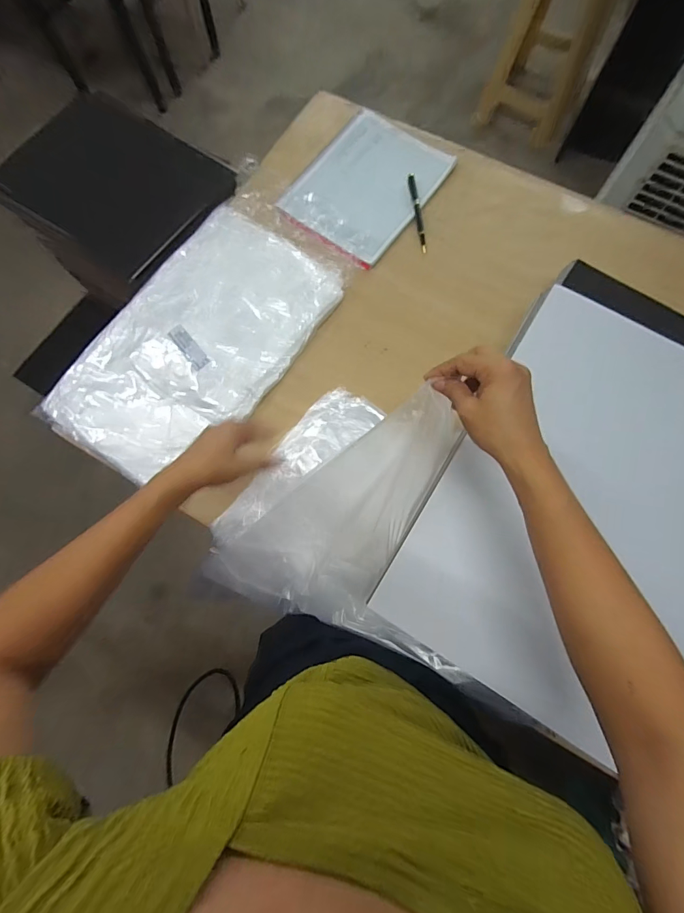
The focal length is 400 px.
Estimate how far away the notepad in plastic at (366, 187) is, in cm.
72.7
